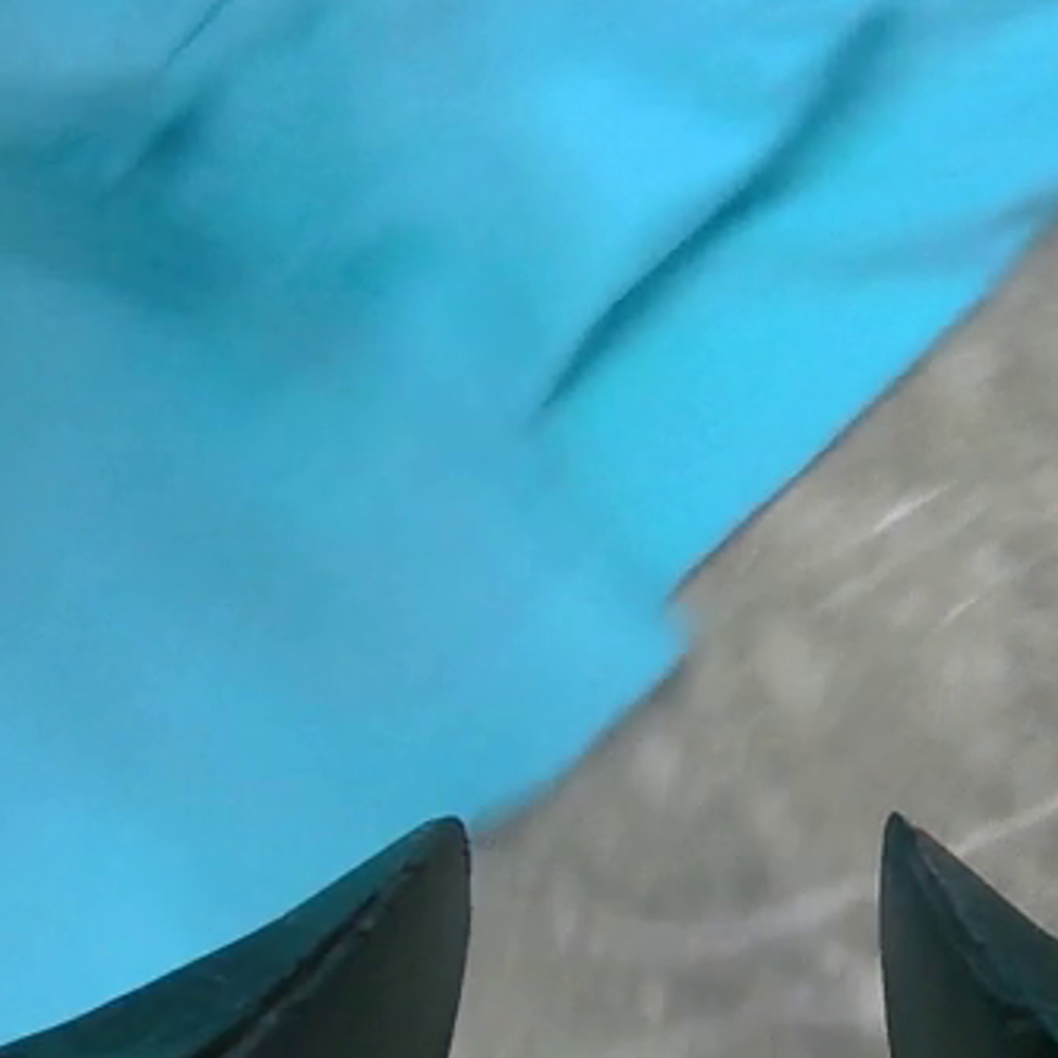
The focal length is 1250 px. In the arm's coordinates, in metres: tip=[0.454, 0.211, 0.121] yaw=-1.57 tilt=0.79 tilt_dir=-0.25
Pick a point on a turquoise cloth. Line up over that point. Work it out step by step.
Turquoise cloth: pixel (241, 364)
Spot straight below the gripper: (570, 734)
Error right in the picture ≈ -0.057 m
Error up in the picture ≈ 0.068 m
Picture right, in the arm's axes = (cos(yaw), sin(yaw)) = (cos(-1.57), sin(-1.57)) = (0.001, -1.000)
Picture up, in the arm's axes = (-sin(yaw), cos(yaw)) = (1.000, 0.001)
Move = error right * picture right + error up * picture up = -0.057 * (0.001, -1.000) + 0.068 * (1.000, 0.001) = (0.068, 0.057) m
Goal = tip + move = (0.454, 0.211) + (0.068, 0.057) = (0.522, 0.268) m
Distance to move = sqrt(0.068^2 + 0.057^2) = 0.089 m
Lined up to begin with (within 0.02 m)? 0.089 >= 0.02, so no
